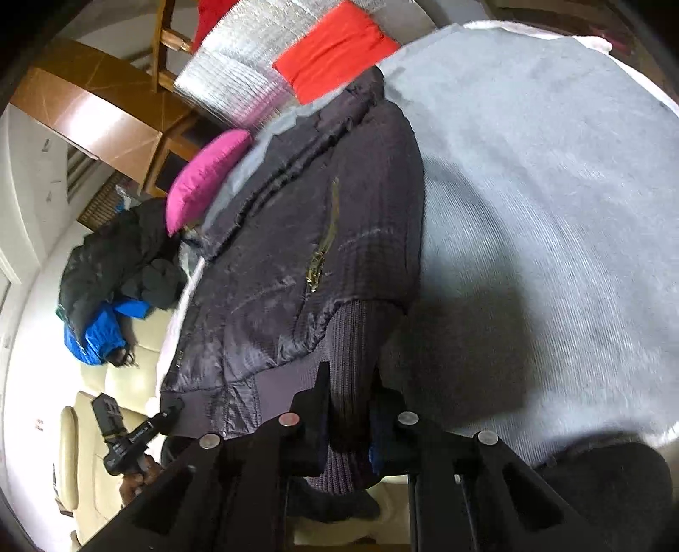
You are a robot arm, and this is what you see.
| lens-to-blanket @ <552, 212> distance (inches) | 4.0 |
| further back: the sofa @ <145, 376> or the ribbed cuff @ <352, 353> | sofa |
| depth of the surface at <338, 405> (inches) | 3.4 |
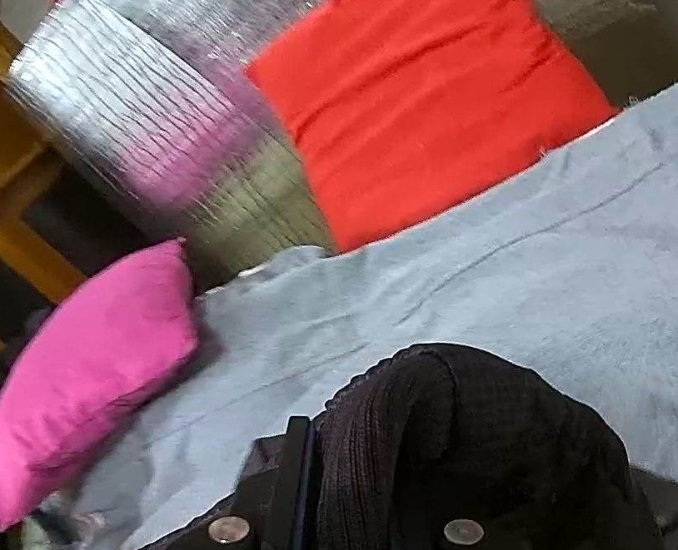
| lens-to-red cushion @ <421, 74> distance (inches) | 22.6 |
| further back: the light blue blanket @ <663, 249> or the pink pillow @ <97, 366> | pink pillow |
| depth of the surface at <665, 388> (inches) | 9.8 |
